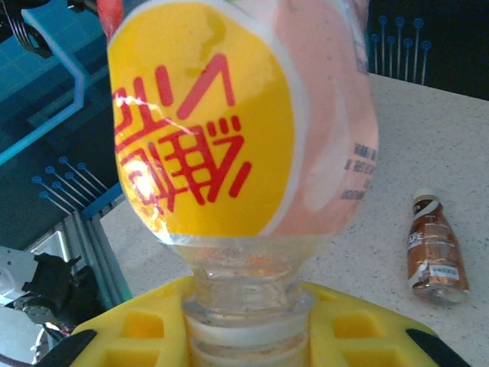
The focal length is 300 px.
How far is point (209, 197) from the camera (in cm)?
5.6
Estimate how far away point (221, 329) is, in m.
0.062
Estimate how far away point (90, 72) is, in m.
0.658
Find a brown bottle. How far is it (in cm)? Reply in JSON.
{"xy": [435, 248], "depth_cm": 35.1}
